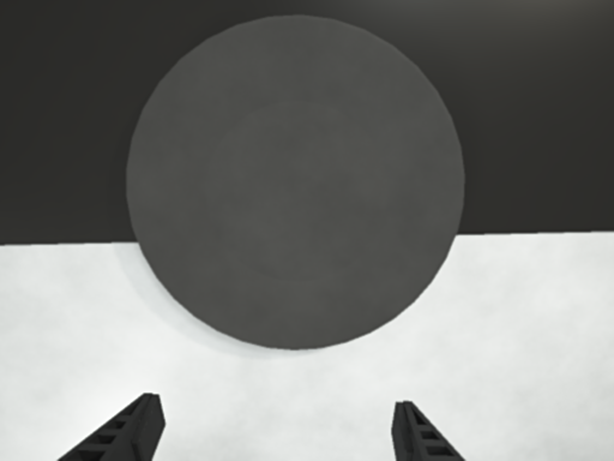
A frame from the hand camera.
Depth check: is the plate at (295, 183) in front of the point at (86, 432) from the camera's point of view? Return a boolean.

true

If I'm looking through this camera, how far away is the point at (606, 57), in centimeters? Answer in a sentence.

The point at (606, 57) lies at roughly 28.8 centimeters from the camera.

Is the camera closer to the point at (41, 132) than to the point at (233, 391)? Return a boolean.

true

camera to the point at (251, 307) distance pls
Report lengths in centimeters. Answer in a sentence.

The range from the camera to the point at (251, 307) is 31.9 centimeters.

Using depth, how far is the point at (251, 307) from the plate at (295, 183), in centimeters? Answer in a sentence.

The distance from the point at (251, 307) to the plate at (295, 183) is 10.6 centimeters.

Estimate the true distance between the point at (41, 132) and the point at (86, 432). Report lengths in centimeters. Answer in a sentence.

In the real scene, the point at (41, 132) and the point at (86, 432) are separated by 26.7 centimeters, point to point.

